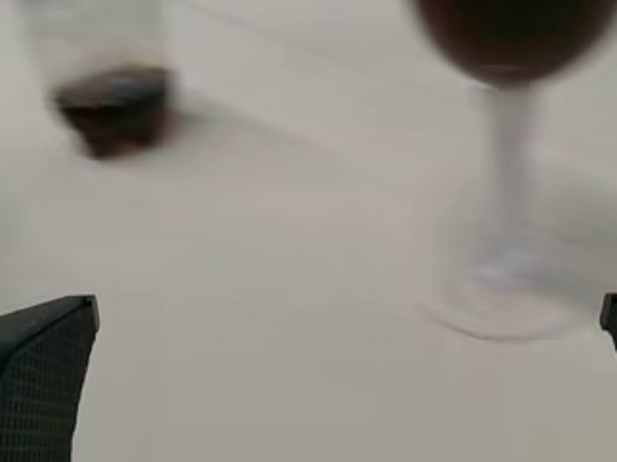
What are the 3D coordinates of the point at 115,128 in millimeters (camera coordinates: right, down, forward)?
(-100, -53, 393)

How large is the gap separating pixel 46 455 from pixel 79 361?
0.63 inches

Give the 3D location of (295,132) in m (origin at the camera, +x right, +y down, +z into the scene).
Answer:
(-0.007, -0.051, 0.399)

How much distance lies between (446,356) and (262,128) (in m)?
0.19

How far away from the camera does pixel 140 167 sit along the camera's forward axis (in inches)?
15.36

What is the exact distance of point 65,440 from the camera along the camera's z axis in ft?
0.29

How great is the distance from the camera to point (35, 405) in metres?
0.08

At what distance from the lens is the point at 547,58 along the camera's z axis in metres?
0.21

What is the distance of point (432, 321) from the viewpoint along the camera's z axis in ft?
0.90

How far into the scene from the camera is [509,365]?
0.828ft

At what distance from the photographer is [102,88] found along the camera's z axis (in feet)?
1.24

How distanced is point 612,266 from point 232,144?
198 millimetres

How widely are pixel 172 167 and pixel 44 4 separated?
0.321 ft

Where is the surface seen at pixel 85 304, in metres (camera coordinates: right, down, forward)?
(-0.029, 0.009, 0.097)

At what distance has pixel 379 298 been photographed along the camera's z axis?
28.6 centimetres

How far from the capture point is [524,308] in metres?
0.27
